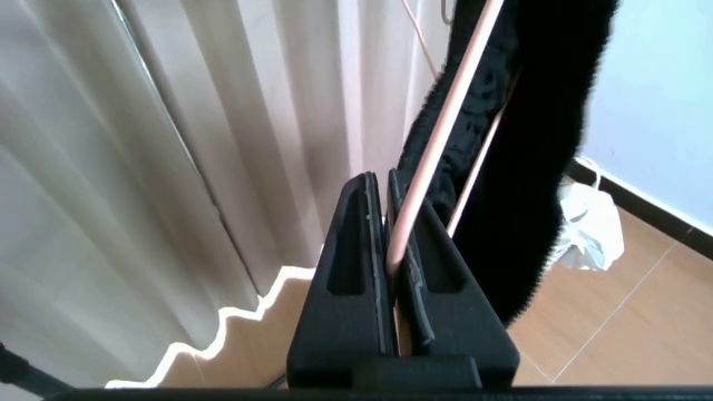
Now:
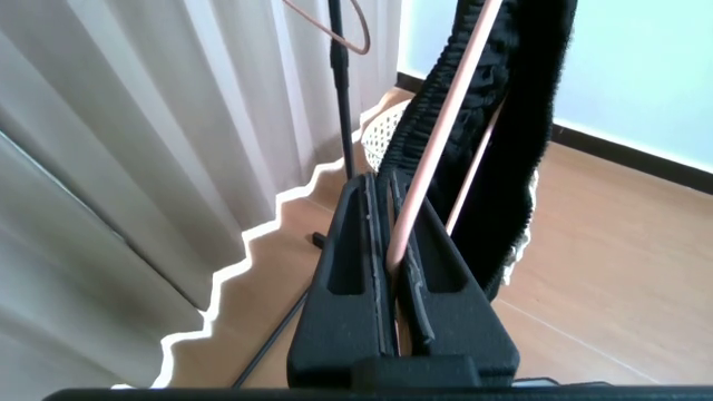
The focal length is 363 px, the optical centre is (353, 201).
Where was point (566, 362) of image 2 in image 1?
out of view
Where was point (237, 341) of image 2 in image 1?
[284, 335]
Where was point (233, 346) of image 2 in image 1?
[278, 338]
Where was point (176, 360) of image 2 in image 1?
[229, 332]
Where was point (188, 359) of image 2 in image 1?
[239, 335]
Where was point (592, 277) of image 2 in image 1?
out of view
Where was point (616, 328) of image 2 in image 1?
out of view
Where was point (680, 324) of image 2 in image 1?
out of view
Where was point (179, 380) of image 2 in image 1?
[224, 352]
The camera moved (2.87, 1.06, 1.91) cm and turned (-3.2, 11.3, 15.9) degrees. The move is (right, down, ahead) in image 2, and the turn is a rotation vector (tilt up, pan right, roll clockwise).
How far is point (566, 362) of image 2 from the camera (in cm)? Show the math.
In image 1: out of view, so can't triangulate
Depth by eye: about 109.7 cm
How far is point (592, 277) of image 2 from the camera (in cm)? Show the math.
In image 1: out of view, so can't triangulate
Depth by eye: about 127.3 cm
